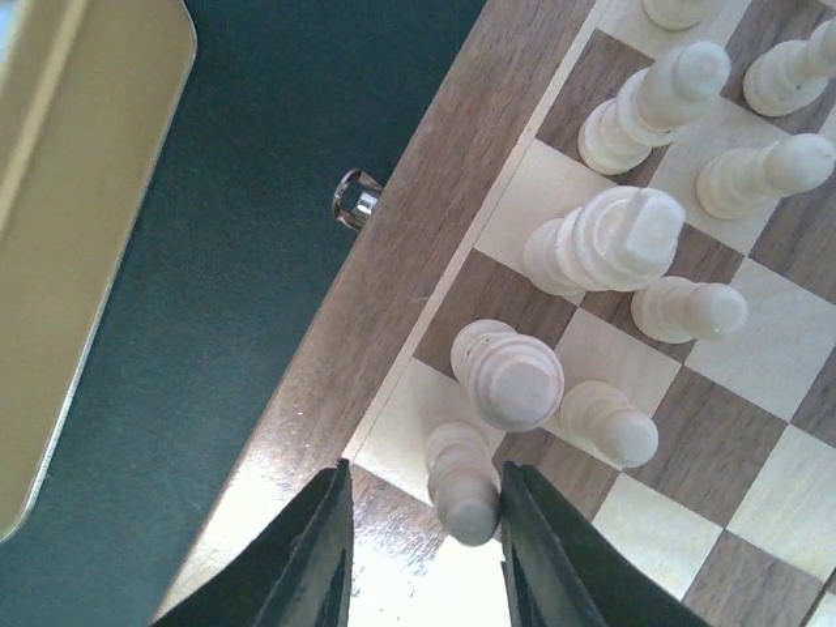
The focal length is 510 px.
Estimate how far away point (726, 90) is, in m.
0.12
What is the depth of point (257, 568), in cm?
5.8
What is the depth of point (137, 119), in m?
0.14
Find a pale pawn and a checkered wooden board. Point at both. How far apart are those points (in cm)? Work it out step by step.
Pale pawn: pixel (741, 183), depth ≈ 11.0 cm
Checkered wooden board: pixel (726, 516), depth ≈ 12.6 cm
Gap in the image plane ≈ 7.9 cm
Depth gap = 12.6 - 11.0 = 1.6 cm
Distance = √(gap in the image plane² + depth gap²) = √(7.9² + 1.6²) = 8.1 cm
